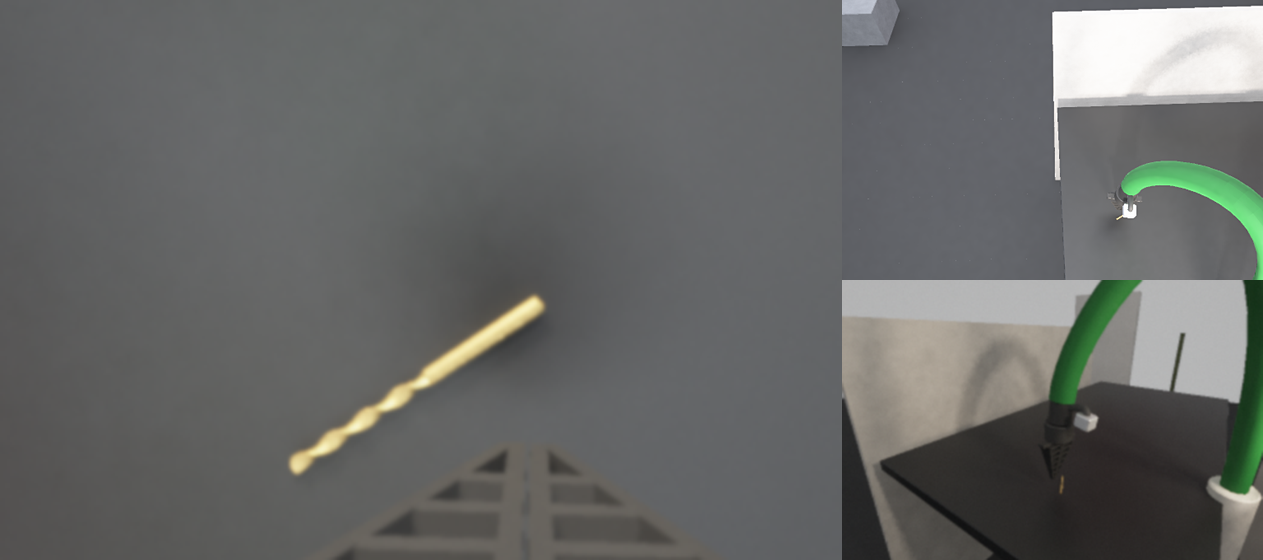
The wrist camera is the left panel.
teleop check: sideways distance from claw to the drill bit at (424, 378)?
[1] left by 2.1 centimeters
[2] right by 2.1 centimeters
1
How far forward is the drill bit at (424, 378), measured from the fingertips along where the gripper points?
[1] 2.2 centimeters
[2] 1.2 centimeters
1
